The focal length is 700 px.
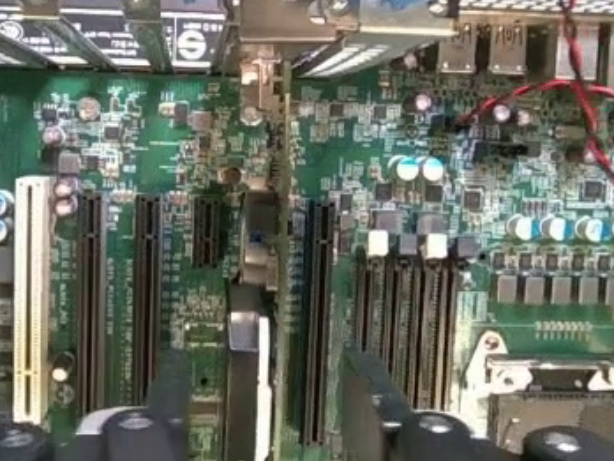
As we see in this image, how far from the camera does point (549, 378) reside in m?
0.279

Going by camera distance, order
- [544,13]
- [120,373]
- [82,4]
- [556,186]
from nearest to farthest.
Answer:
[82,4], [544,13], [120,373], [556,186]

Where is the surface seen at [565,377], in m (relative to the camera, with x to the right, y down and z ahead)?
(0.097, 0.055, 0.280)

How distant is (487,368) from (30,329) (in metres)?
0.168

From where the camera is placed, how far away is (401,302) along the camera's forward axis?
10.37 inches

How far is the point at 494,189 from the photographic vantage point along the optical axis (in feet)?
0.878

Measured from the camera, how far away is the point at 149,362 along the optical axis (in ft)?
0.819

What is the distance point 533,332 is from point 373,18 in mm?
173

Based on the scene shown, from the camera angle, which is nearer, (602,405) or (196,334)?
(196,334)

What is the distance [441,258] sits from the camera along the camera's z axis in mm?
250

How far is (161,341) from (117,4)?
0.149 m

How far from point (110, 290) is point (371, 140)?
0.361ft

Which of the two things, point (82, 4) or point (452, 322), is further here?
point (452, 322)

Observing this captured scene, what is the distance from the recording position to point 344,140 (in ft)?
0.841

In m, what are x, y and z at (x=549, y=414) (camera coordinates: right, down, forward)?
(0.091, 0.069, 0.281)

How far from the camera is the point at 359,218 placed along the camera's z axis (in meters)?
0.261

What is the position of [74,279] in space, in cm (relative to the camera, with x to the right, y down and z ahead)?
(-8.4, 1.8, 24.5)

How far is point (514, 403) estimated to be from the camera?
0.909 feet

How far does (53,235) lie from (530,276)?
0.572 ft

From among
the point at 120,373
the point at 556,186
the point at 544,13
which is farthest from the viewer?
the point at 556,186

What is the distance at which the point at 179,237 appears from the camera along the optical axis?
25.1cm

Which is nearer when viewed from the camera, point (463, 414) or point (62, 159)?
point (62, 159)

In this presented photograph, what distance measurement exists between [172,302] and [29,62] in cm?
9.9
